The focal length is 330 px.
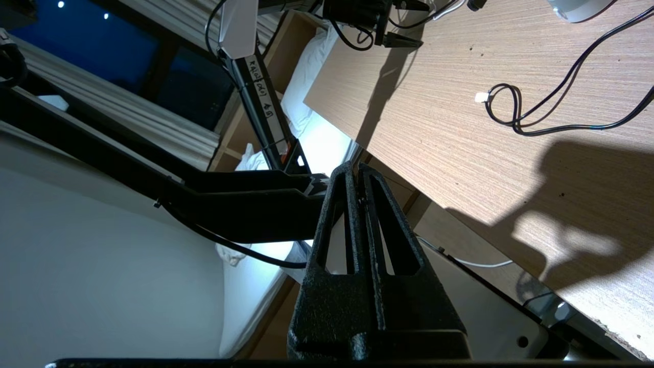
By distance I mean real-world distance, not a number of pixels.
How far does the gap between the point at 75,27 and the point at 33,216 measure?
1.301 meters

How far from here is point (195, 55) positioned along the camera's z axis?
96.71 inches

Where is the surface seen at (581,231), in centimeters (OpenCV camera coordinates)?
(21.7, 3.8, 27.9)

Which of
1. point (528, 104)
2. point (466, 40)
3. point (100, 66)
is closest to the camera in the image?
point (528, 104)

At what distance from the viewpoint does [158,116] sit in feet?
7.879

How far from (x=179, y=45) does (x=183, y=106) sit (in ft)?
1.431

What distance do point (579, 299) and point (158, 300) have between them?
1836mm

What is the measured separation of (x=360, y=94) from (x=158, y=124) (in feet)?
6.669

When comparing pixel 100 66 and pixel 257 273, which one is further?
pixel 100 66

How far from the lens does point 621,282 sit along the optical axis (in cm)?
24.3

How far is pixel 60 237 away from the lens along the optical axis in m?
1.761

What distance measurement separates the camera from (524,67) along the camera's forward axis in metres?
0.403

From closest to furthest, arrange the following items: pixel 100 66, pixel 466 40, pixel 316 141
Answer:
pixel 466 40
pixel 316 141
pixel 100 66

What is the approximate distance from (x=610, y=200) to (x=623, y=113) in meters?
0.081

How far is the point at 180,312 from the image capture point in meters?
1.679

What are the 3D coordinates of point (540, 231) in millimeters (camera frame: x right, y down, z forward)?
(203, 43, 310)

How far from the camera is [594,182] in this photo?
0.282 metres

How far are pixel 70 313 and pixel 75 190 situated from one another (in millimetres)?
950

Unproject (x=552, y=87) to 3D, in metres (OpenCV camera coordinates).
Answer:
(0.247, -0.109, 0.357)

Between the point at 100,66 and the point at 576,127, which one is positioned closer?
the point at 576,127

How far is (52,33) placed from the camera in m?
2.197

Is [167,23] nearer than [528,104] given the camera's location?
No

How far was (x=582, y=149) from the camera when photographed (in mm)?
302
